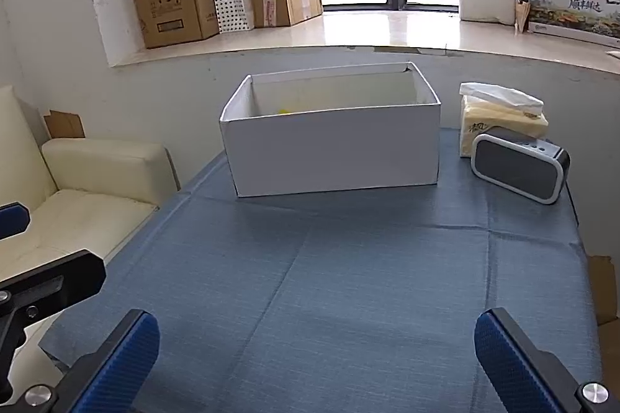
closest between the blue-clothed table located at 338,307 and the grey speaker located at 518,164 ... The blue-clothed table
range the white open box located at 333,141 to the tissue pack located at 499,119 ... 25.2 cm
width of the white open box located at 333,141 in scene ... 28.1 cm
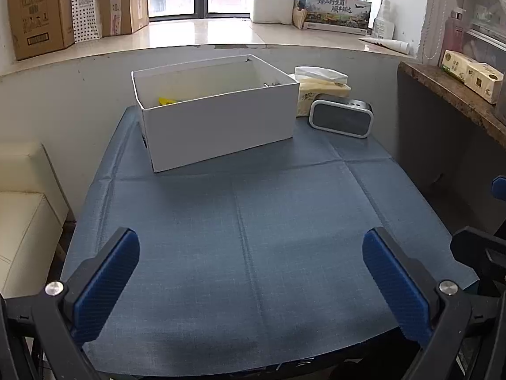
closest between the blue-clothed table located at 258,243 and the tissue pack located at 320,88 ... The blue-clothed table
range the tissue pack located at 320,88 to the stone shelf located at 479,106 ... 45.4 cm
